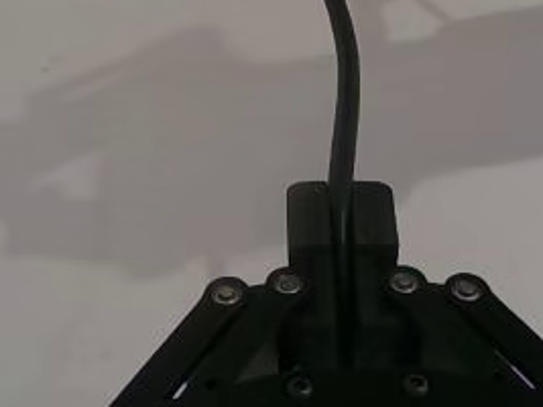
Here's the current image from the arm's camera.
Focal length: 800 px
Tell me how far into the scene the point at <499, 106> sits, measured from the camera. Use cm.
About 28.4 cm.
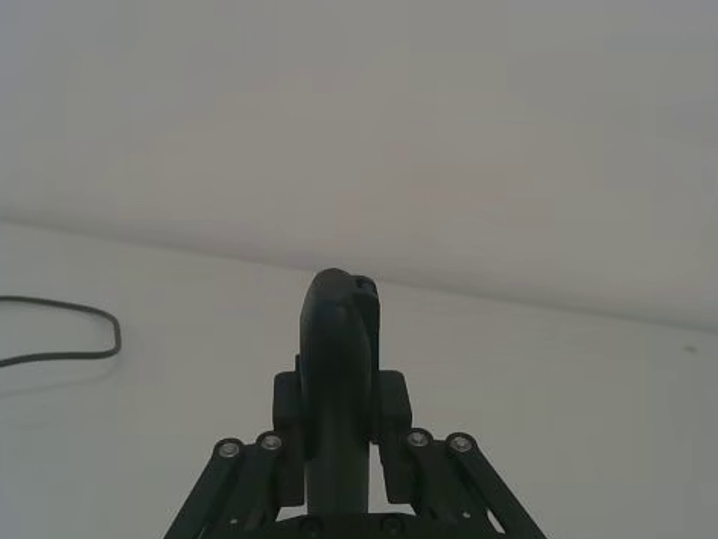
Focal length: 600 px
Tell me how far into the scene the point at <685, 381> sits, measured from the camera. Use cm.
About 45.2 cm.
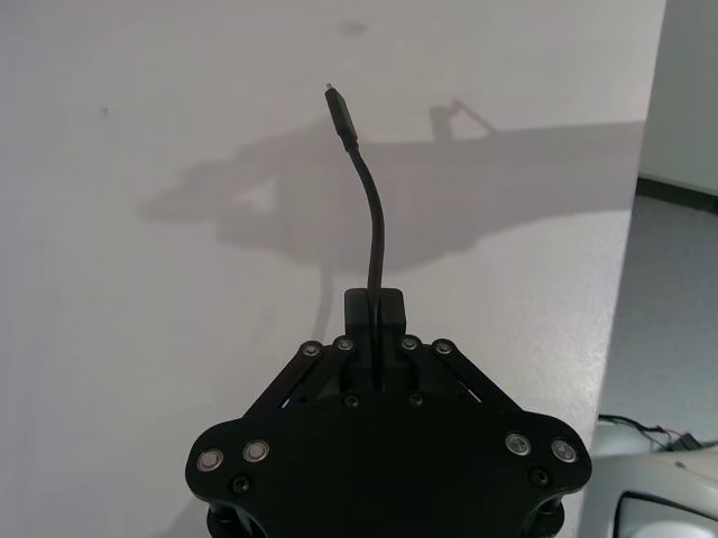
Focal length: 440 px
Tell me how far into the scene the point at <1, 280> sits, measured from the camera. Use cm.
About 24.2 cm.
